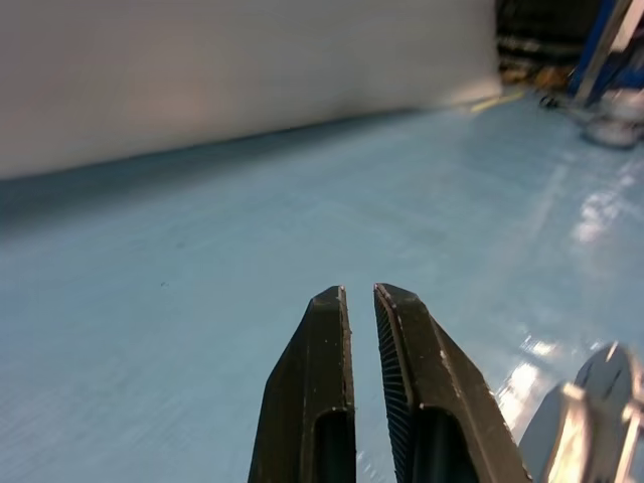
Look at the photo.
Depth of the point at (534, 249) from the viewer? 15.1 inches
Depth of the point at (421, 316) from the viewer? 3.2 inches
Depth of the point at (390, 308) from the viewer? 3.3 inches
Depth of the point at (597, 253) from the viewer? 15.4 inches
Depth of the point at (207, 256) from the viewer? 12.1 inches
